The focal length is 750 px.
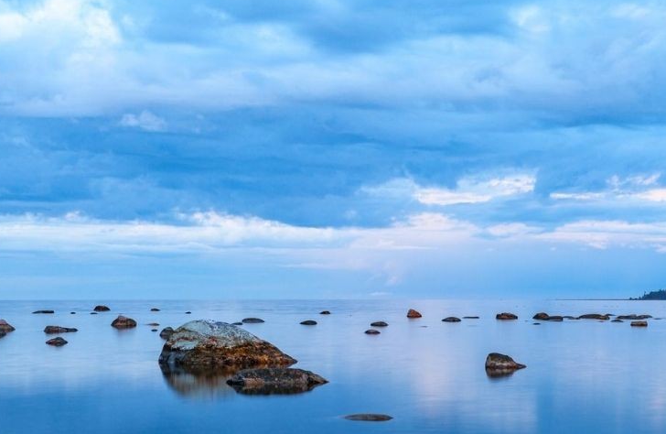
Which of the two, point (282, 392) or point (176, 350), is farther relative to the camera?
point (176, 350)

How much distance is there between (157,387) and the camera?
30.6 meters

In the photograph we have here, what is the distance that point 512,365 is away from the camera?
38.3 metres

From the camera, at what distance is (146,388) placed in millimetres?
30398

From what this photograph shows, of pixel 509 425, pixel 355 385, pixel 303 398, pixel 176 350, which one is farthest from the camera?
pixel 176 350

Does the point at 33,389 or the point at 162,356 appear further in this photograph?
the point at 162,356

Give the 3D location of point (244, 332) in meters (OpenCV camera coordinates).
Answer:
(-4.58, 6.01, 39.02)

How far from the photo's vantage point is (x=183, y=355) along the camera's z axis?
3823cm

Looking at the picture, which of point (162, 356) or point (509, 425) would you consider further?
point (162, 356)

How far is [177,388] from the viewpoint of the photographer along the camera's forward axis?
30.1 meters

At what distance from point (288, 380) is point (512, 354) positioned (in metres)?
23.1

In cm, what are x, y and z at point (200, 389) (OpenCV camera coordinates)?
(-514, 671, 2923)

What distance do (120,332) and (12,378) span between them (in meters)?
38.0

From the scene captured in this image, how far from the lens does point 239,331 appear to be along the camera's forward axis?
38.7 meters

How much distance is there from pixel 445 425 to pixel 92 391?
48.8ft

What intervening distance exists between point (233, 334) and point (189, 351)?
7.70 ft

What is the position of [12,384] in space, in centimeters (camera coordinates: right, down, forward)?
(-1361, 710, 3180)

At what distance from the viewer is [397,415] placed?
23919mm

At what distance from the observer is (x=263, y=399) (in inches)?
1038

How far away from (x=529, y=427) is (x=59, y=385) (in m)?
19.4

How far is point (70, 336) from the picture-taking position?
6499 centimetres

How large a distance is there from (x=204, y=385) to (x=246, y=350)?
745cm

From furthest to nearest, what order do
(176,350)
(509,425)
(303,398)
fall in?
(176,350) → (303,398) → (509,425)
